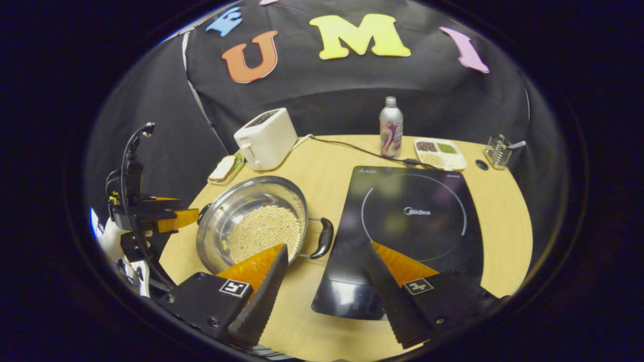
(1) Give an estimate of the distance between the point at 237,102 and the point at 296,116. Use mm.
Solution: Around 343 mm, point to point.
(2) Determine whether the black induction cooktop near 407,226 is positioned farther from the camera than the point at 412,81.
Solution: no
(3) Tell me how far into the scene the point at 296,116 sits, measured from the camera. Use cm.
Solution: I'd estimate 66.4 cm.
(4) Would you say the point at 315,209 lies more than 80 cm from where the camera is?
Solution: no
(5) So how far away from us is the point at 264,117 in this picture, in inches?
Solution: The camera is 19.3 in from the point at 264,117.
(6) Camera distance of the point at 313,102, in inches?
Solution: It's roughly 23.5 in from the lens.
